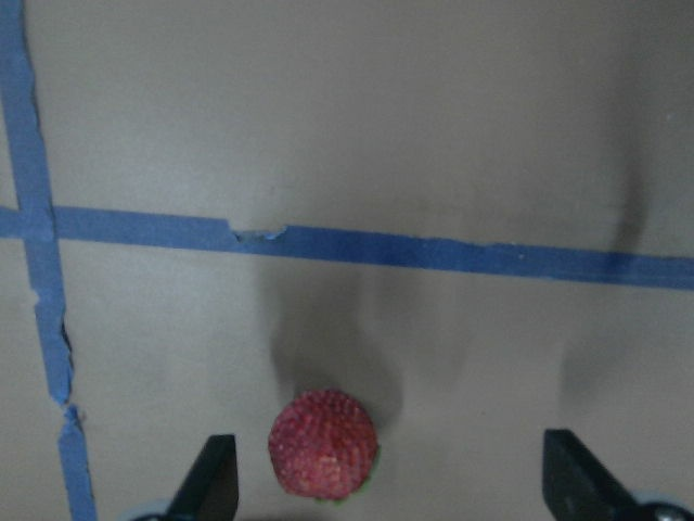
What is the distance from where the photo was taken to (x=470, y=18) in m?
0.121

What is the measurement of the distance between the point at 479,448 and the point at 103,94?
6.13 inches

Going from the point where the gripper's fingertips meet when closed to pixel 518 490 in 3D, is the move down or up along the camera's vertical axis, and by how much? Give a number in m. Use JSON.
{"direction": "down", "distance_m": 0.022}

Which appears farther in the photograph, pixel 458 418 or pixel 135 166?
pixel 458 418

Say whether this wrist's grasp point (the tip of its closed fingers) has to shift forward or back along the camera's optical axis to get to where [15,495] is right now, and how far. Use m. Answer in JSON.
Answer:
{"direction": "forward", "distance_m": 0.020}

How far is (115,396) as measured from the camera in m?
0.163

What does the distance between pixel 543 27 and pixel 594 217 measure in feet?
0.170

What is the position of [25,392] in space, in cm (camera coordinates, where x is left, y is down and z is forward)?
(10.5, 4.2, 16.3)

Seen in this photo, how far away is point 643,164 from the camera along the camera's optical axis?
133 millimetres

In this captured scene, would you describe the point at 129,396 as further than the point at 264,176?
Yes

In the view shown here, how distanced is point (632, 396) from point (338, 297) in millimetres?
100

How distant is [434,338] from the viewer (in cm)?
15.4

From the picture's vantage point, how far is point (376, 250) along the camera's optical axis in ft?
0.469

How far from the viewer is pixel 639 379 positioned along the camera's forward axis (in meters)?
0.158

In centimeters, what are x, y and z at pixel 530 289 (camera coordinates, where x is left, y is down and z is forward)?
(-5.3, 0.8, 14.7)

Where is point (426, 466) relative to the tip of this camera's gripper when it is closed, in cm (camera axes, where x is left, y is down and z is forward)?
(-1.5, 1.2, 1.2)

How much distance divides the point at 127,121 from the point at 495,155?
9.6 cm

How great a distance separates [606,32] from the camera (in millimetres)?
121

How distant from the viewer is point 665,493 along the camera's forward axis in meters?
0.176

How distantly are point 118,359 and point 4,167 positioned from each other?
0.064 m

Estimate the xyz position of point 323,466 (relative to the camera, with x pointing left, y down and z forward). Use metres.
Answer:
(0.007, 0.055, 0.136)

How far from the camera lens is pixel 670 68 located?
12.4 centimetres

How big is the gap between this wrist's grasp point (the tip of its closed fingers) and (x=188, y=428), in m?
0.066

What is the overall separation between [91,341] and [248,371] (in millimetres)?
49

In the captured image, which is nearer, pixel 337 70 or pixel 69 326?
pixel 337 70
